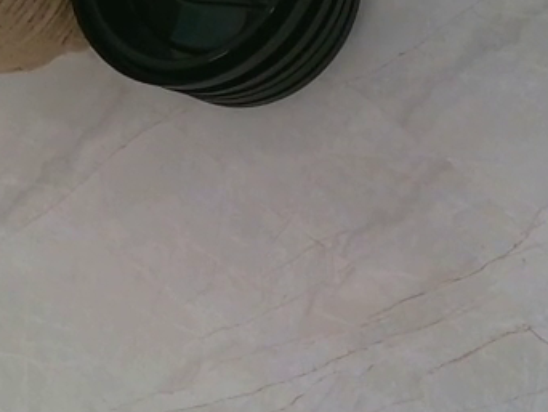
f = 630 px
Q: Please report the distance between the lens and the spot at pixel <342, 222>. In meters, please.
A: 0.24
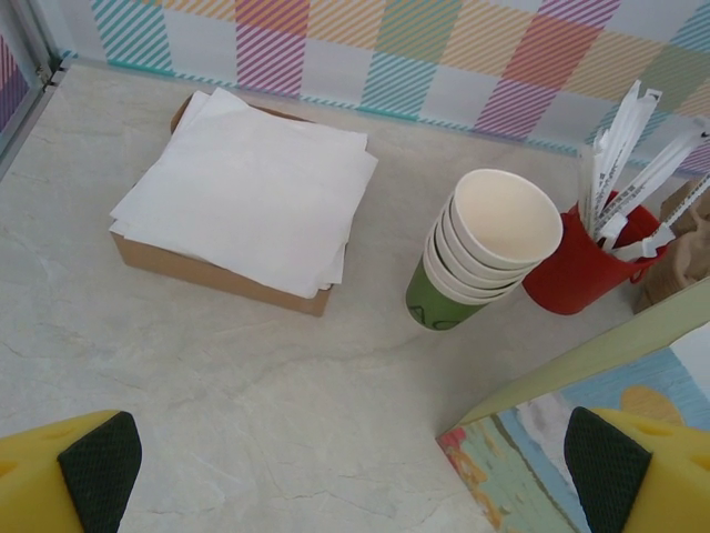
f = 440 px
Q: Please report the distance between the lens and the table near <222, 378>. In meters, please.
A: 0.40
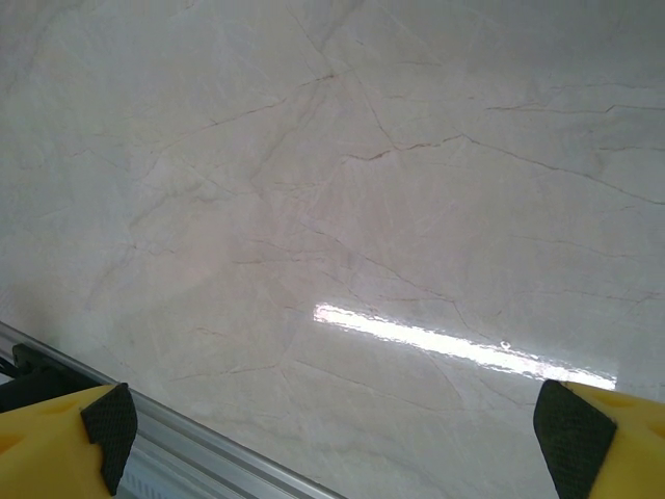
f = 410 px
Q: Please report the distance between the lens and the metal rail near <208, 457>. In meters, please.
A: 0.36
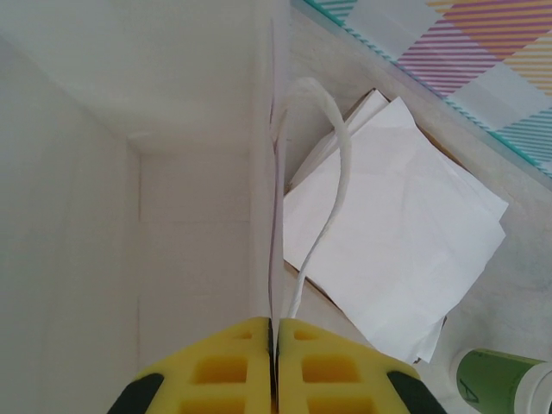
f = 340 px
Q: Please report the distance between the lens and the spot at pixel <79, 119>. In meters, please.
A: 0.24
